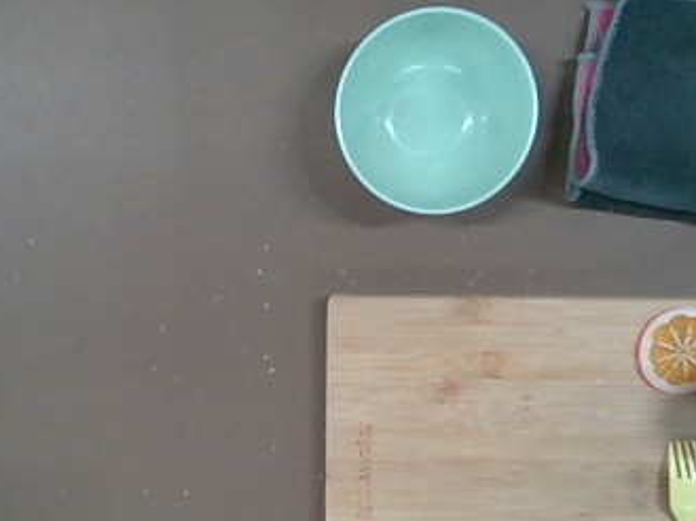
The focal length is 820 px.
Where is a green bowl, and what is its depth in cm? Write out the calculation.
Position in the image: (434, 102)
Opposite edges: (436, 7), (436, 212)
Span in the image = 212 - 7 = 205 px
Physical span: about 12.1 cm
Depth = focal length * physical span / span in the image = 820 * 12.1 / 205 = 48.4 cm
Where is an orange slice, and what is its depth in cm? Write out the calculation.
Position in the image: (680, 352)
Opposite edges: (681, 308), (681, 392)
Span in the image = 392 - 308 = 84 px
Physical span: about 5.6 cm
Depth = focal length * physical span / span in the image = 820 * 5.6 / 84 = 54.7 cm
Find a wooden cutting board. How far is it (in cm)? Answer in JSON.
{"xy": [496, 426], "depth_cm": 55.4}
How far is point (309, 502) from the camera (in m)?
0.58
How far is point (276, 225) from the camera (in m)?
0.56
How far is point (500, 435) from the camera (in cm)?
55.5
